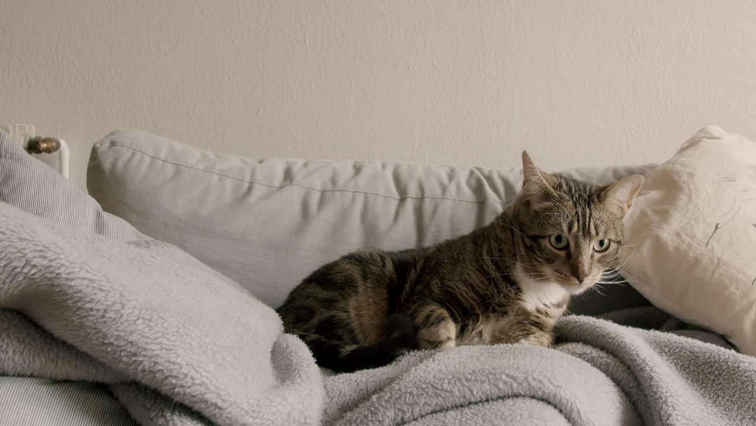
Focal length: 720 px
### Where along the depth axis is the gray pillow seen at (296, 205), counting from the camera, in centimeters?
89.9 centimeters.

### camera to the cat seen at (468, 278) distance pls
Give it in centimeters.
79.3 centimeters.

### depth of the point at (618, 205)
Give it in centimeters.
81.8 centimeters.

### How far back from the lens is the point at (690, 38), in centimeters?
105.8 centimeters.

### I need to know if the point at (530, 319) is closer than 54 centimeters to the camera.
No.

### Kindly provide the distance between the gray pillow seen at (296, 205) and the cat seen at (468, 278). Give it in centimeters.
24.2 centimeters.

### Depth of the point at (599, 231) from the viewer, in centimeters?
79.3 centimeters.

